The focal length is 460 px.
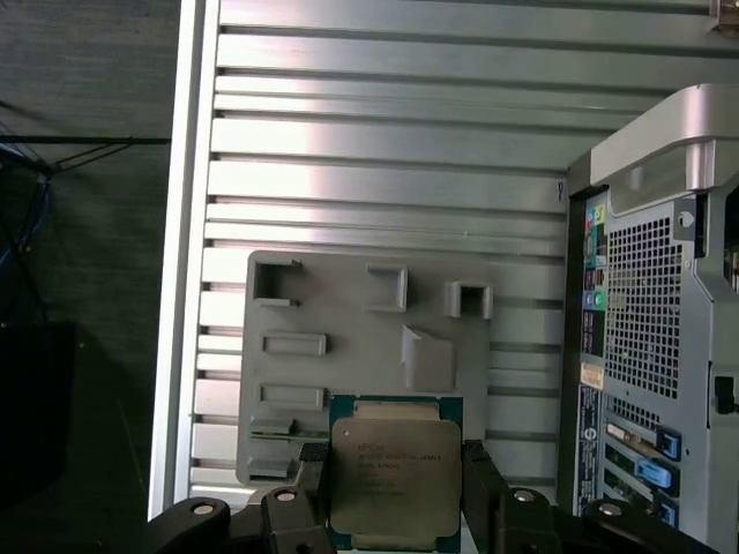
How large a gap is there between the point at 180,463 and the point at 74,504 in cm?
113.3

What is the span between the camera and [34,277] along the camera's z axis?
1.272 meters

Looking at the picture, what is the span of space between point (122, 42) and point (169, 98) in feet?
0.724

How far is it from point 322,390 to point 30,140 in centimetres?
102.0

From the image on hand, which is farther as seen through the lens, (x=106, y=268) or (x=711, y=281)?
(x=106, y=268)

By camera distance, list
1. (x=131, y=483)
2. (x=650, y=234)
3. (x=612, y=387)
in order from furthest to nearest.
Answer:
(x=131, y=483) → (x=612, y=387) → (x=650, y=234)

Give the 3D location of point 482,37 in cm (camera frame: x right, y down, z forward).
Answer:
(10.6, -22.6, 42.1)

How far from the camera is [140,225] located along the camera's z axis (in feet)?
4.190

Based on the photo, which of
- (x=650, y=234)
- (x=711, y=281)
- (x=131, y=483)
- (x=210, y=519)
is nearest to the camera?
(x=210, y=519)

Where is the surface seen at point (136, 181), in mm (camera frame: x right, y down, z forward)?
(-649, -282, 1283)

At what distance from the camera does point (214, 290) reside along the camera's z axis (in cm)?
42.0

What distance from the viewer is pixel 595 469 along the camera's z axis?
39.0cm

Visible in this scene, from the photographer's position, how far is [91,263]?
1273 mm

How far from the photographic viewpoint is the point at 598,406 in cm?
38.7

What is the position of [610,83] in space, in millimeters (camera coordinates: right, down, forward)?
(224, -183, 418)

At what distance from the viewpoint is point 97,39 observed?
130.6 centimetres

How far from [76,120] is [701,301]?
1.534 meters

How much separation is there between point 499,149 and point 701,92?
0.599 ft

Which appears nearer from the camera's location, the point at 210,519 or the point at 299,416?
the point at 210,519

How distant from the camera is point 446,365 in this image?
266 mm

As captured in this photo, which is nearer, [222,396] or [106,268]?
[222,396]

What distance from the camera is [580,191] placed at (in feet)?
1.236

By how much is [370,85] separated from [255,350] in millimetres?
262
